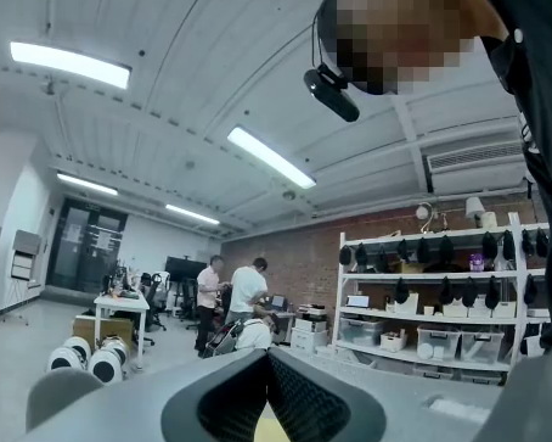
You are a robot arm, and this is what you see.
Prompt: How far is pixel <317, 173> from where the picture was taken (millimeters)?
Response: Close to 2736 mm.

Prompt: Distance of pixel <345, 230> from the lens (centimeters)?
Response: It's about 319.6 cm away.

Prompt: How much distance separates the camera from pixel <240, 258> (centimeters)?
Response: Its depth is about 522.9 cm.

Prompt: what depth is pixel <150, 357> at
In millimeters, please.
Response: Close to 1753 mm.

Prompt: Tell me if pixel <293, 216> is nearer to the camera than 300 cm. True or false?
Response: False

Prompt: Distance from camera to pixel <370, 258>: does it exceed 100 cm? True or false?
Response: True

